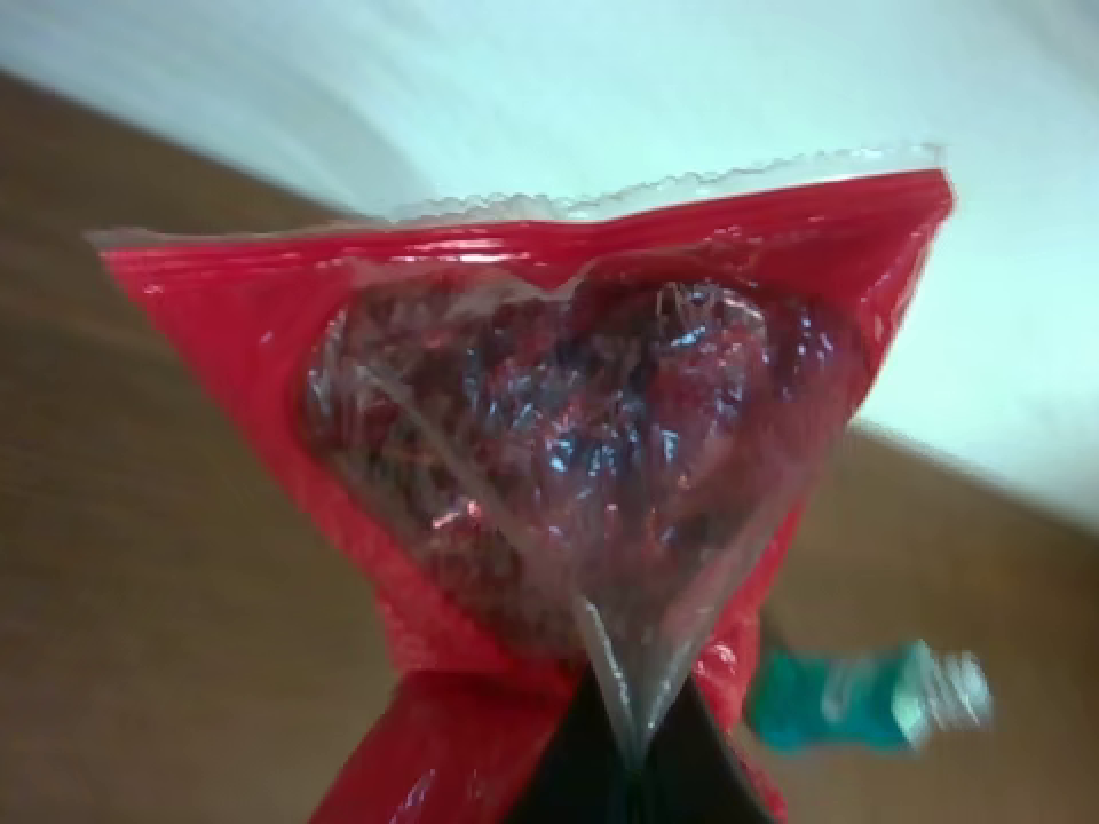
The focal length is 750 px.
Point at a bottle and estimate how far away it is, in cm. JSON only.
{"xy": [878, 699], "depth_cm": 48.7}
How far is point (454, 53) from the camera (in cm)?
43.0
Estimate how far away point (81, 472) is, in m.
0.395
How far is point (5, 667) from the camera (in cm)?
34.9
